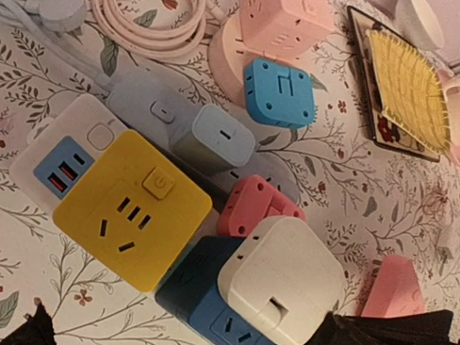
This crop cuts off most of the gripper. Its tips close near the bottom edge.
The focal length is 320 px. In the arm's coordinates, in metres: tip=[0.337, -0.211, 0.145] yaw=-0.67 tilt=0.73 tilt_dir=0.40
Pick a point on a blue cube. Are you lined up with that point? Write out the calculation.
Blue cube: pixel (203, 303)
Going straight down, the gripper lands at: (109, 277)
Gap right in the picture ≈ 0.032 m
Gap up in the picture ≈ -0.002 m
Picture right, in the arm's axes = (cos(yaw), sin(yaw)) = (cos(-0.67), sin(-0.67)) = (0.784, -0.621)
Picture up, in the arm's axes = (-sin(yaw), cos(yaw)) = (0.621, 0.784)
Move = gap right × picture right + gap up × picture up = 0.032 × (0.784, -0.621) + (-0.002) × (0.621, 0.784) = (0.024, -0.021) m
New position = tip + move = (0.337, -0.211) + (0.024, -0.021) = (0.361, -0.232) m
Length of the move = √(0.024² + (-0.021)²) = 0.032 m
Lined up (within 0.02 m)? 0.032 ≥ 0.02, so no
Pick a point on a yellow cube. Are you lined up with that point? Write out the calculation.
Yellow cube: pixel (134, 206)
Going straight down, the gripper lands at: (109, 277)
Gap right in the picture ≈ -0.004 m
Gap up in the picture ≈ 0.045 m
Picture right, in the arm's axes = (cos(yaw), sin(yaw)) = (cos(-0.67), sin(-0.67)) = (0.784, -0.621)
Picture up, in the arm's axes = (-sin(yaw), cos(yaw)) = (0.621, 0.784)
Move = gap right × picture right + gap up × picture up = -0.004 × (0.784, -0.621) + 0.045 × (0.621, 0.784) = (0.025, 0.038) m
New position = tip + move = (0.337, -0.211) + (0.025, 0.038) = (0.362, -0.173) m
Length of the move = √(0.025² + 0.038²) = 0.045 m
Lined up (within 0.02 m)? 0.045 ≥ 0.02, so no
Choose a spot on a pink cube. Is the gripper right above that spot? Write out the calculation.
Pink cube: pixel (287, 8)
Going straight down, the gripper lands at: (109, 277)
Gap right in the picture ≈ 0.105 m
Gap up in the picture ≈ 0.196 m
Picture right, in the arm's axes = (cos(yaw), sin(yaw)) = (cos(-0.67), sin(-0.67)) = (0.784, -0.621)
Picture up, in the arm's axes = (-sin(yaw), cos(yaw)) = (0.621, 0.784)
Move = gap right × picture right + gap up × picture up = 0.105 × (0.784, -0.621) + 0.196 × (0.621, 0.784) = (0.204, 0.088) m
New position = tip + move = (0.337, -0.211) + (0.204, 0.088) = (0.541, -0.123) m
Length of the move = √(0.204² + 0.088²) = 0.222 m
Lined up (within 0.02 m)? 0.222 ≥ 0.02, so no
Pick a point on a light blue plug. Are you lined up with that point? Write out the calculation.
Light blue plug: pixel (278, 93)
Going straight down, the gripper lands at: (109, 277)
Gap right in the picture ≈ 0.122 m
Gap up in the picture ≈ 0.144 m
Picture right, in the arm's axes = (cos(yaw), sin(yaw)) = (cos(-0.67), sin(-0.67)) = (0.784, -0.621)
Picture up, in the arm's axes = (-sin(yaw), cos(yaw)) = (0.621, 0.784)
Move = gap right × picture right + gap up × picture up = 0.122 × (0.784, -0.621) + 0.144 × (0.621, 0.784) = (0.185, 0.037) m
New position = tip + move = (0.337, -0.211) + (0.185, 0.037) = (0.522, -0.174) m
Length of the move = √(0.185² + 0.037²) = 0.189 m
Lined up (within 0.02 m)? 0.189 ≥ 0.02, so no
